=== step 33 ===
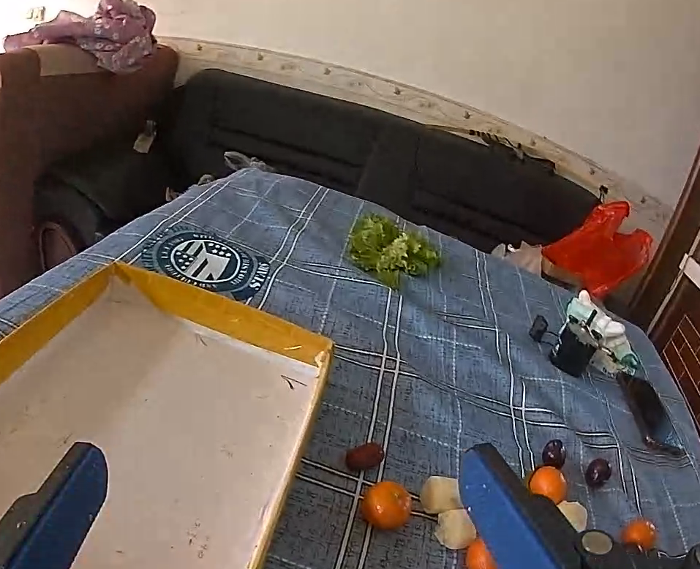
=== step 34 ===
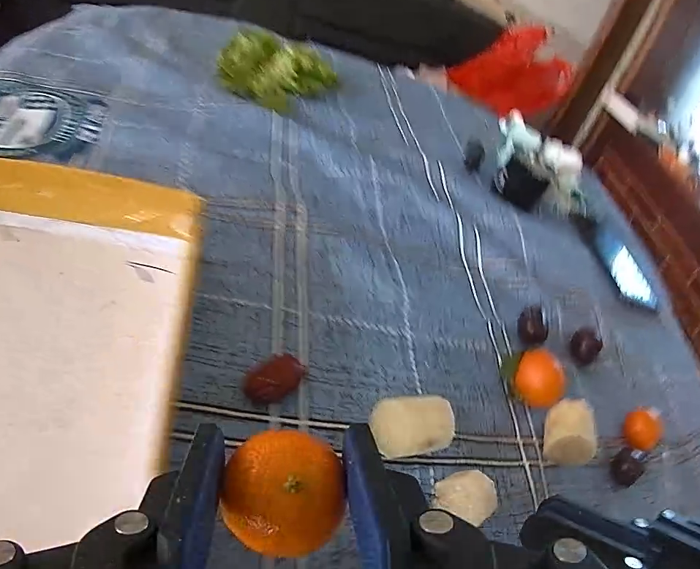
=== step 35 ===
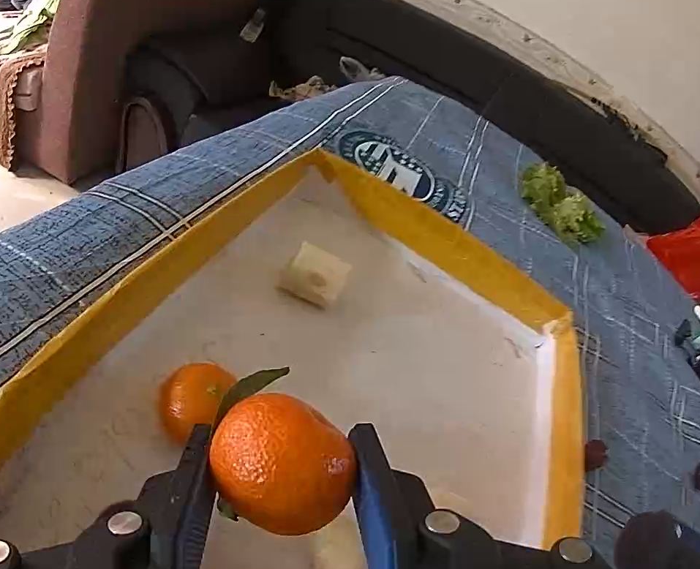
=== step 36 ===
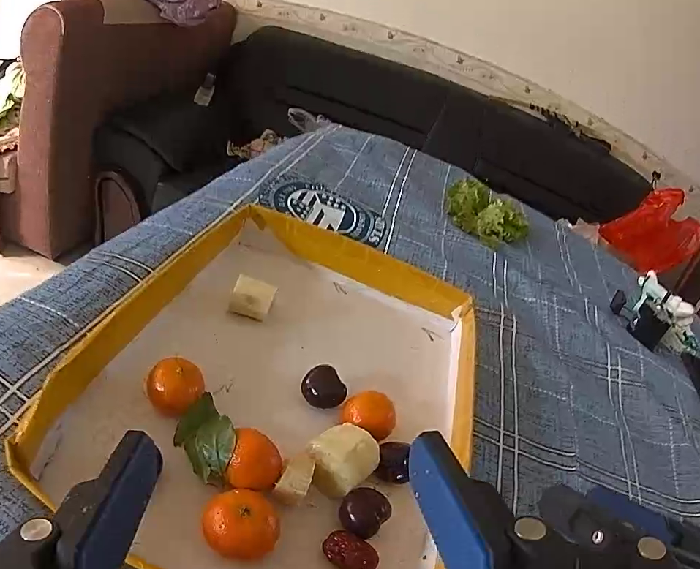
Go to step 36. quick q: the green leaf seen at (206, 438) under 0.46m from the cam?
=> yes
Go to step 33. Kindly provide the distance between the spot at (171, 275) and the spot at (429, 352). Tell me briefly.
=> Around 0.298m, point to point.
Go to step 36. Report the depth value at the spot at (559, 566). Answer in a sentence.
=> The spot at (559, 566) sits about 0.066m away.
